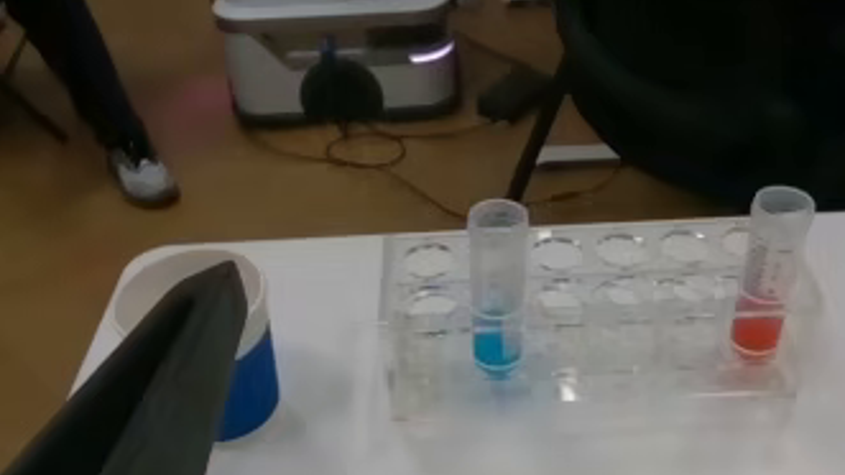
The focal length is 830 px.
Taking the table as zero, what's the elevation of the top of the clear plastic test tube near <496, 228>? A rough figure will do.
118 millimetres
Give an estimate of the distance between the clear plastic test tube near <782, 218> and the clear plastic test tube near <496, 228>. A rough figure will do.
142 millimetres
